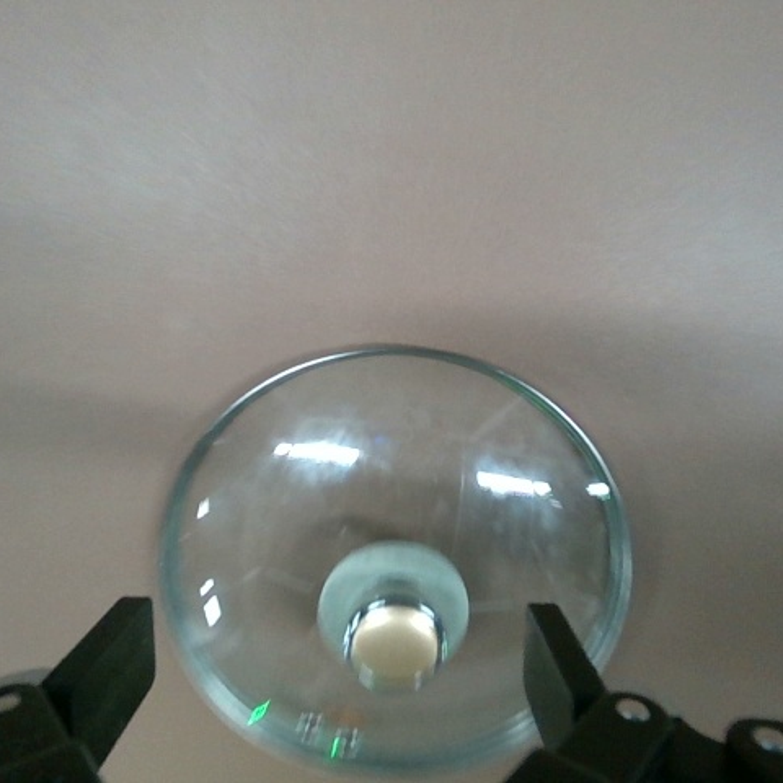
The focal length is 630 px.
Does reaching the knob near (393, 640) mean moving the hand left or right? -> right
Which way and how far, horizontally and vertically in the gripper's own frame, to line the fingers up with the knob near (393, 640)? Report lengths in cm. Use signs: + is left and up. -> (-1.6, -5.2)
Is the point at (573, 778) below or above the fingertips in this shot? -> below
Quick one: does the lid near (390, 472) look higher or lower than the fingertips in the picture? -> higher
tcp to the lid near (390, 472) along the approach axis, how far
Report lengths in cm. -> 15.2
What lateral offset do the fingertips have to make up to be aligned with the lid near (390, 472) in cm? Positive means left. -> -1.5
